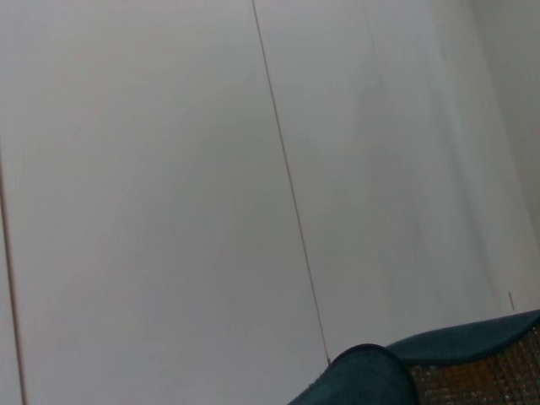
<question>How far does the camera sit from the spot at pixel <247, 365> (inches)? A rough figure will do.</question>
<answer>22 inches</answer>
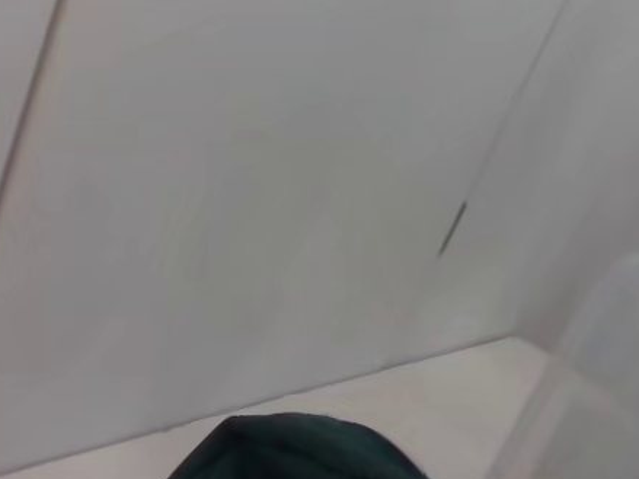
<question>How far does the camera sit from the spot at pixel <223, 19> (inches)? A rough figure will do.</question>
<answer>14 inches</answer>
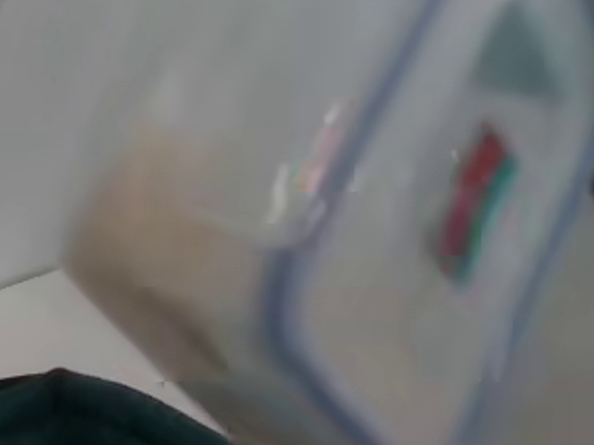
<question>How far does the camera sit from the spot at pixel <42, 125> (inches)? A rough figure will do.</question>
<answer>28 inches</answer>
